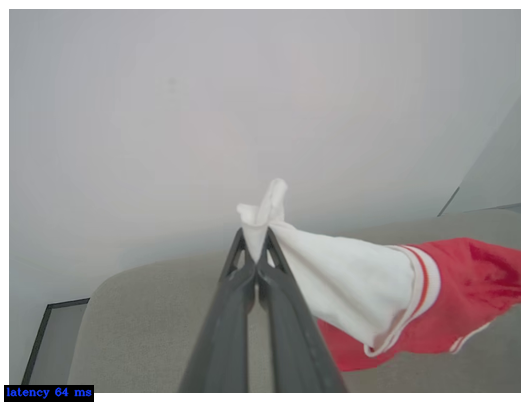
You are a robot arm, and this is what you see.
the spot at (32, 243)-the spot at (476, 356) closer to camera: The spot at (476, 356)
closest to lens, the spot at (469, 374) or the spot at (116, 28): The spot at (116, 28)
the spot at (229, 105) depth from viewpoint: 45.9 cm
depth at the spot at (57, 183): 51.7 cm
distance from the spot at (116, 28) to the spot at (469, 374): 76.8 cm
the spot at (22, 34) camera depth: 33.4 cm
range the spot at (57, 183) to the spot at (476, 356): 85.0 cm
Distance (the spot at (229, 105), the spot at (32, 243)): 59.0 cm
